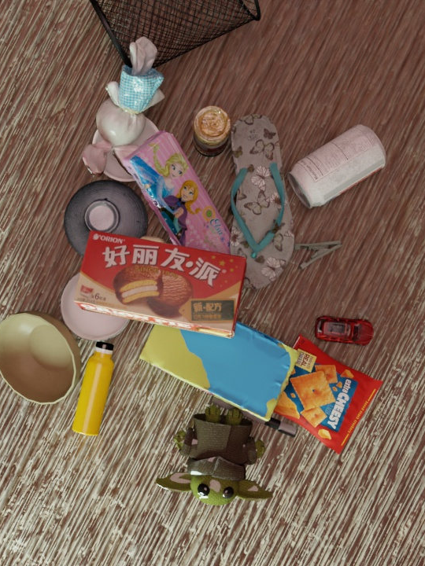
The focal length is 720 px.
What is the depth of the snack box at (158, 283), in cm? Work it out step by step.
Edge pixels: (80, 268), (240, 298)
Physical size: about 23.8 cm
Apparent size = sqrt((240 - 80)^2 + (298 - 268)^2) = 163 px
Distance from the camera = focal length * physical size / apparent size = 720 * 23.8 / 163 = 105.1 cm
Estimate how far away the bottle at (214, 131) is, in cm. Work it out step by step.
Edge pixels: (211, 105), (211, 156)
Physical size: about 7.9 cm
Apparent size = 156 - 105 = 51 px
Distance from the camera = focal length * physical size / apparent size = 720 * 7.9 / 51 = 111.5 cm
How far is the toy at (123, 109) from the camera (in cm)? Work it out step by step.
Edge pixels: (153, 43), (108, 177)
Physical size: about 21.0 cm
Apparent size = sqrt((153 - 108)^2 + (177 - 43)^2) = 141 px
Distance from the camera = focal length * physical size / apparent size = 720 * 21.0 / 141 = 107.2 cm
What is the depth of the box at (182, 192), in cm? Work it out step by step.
Edge pixels: (152, 135), (226, 253)
Physical size: about 21.2 cm
Apparent size = sqrt((226 - 152)^2 + (253 - 135)^2) = 139 px
Distance from the camera = focal length * physical size / apparent size = 720 * 21.2 / 139 = 109.8 cm
